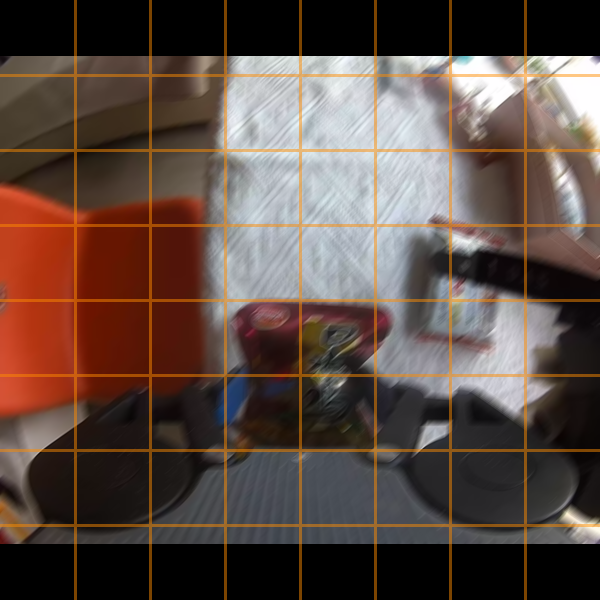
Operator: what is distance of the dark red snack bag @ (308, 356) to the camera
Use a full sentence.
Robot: In camera coordinates, the dark red snack bag @ (308, 356) has a depth of 12.9 centimetres.
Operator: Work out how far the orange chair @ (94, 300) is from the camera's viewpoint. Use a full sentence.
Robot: Looking through the camera, the orange chair @ (94, 300) is about 36.9 centimetres away.
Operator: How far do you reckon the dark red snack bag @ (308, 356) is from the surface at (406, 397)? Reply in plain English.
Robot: Straight-line distance, the dark red snack bag @ (308, 356) to the surface at (406, 397): 5.2 centimetres.
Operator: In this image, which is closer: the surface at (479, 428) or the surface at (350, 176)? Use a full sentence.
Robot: Of the surface at (479, 428) and the surface at (350, 176), the one in front from the camera's view is the surface at (479, 428).
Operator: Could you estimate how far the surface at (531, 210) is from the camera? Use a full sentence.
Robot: The surface at (531, 210) has a depth from the camera of 21.1 centimetres.
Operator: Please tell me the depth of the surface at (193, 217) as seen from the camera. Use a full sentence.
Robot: The photo places the surface at (193, 217) at a depth of 39.6 centimetres.
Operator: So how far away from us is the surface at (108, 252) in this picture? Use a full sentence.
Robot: The camera is separated from the surface at (108, 252) by 37.7 centimetres.
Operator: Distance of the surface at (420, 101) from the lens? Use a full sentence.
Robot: From where the picture was taken, the surface at (420, 101) is about 22.4 centimetres away.
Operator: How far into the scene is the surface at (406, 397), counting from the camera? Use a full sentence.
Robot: From the viewpoint of this photo, the surface at (406, 397) is 8.9 centimetres away.
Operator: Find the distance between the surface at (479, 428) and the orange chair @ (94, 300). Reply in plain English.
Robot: Straight-line distance, the surface at (479, 428) to the orange chair @ (94, 300): 49.8 centimetres.
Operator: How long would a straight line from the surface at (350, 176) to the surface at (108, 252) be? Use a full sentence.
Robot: From the surface at (350, 176) to the surface at (108, 252) it is 39.4 centimetres.
